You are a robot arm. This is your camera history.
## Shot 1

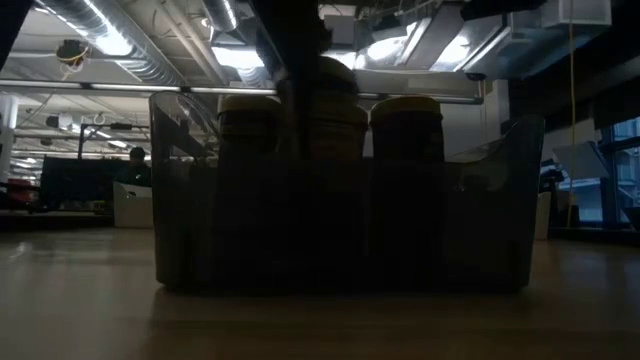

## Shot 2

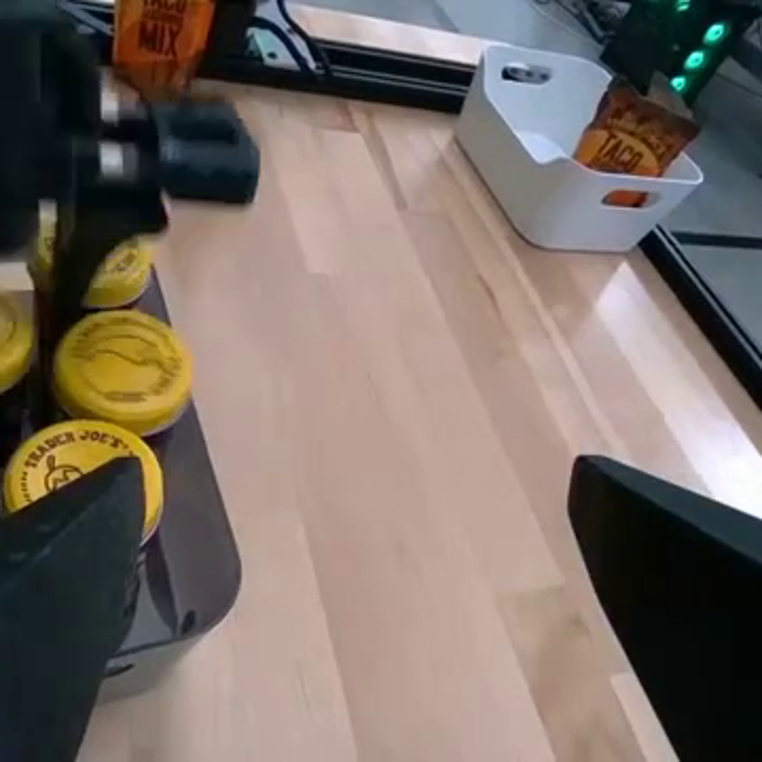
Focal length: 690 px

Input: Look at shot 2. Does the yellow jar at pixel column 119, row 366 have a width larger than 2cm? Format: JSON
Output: {"answer": true}
